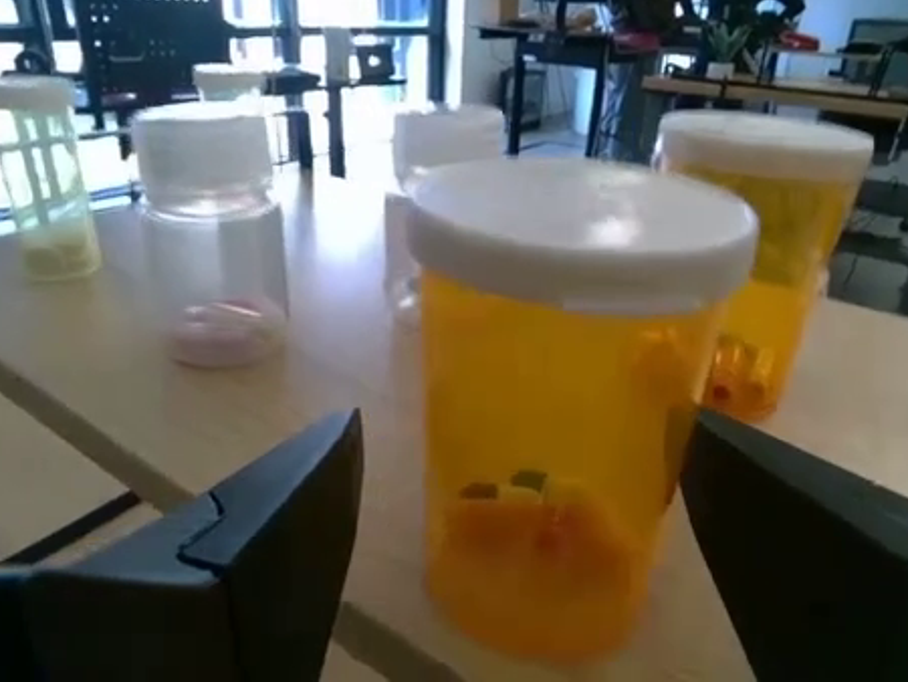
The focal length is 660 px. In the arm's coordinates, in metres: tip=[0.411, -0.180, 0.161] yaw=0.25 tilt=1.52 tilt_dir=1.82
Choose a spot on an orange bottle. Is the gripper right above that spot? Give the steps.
Orange bottle: at (582, 390)
Spot straight below the gripper: (529, 429)
Offset right in the picture ≈ 0.003 m
Offset up in the picture ≈ -0.026 m (measured parallel to the ground, though from here the point appears above the landing spot)
Picture right, in the arm's axes = (cos(yaw), sin(yaw)) = (cos(0.25), sin(0.25)) = (0.969, 0.247)
Picture up, in the arm's axes = (-sin(yaw), cos(yaw)) = (-0.247, 0.969)
Move = offset right × picture right + offset up × picture up = 0.003 × (0.969, 0.247) + (-0.026) × (-0.247, 0.969) = (0.009, -0.024) m
Goal = tip + move = (0.411, -0.180) + (0.009, -0.024) = (0.420, -0.204) m
Distance to move = √(0.009² + (-0.024)²) = 0.026 m
Lined up (within 0.02 m)? 0.026 ≥ 0.02, so no
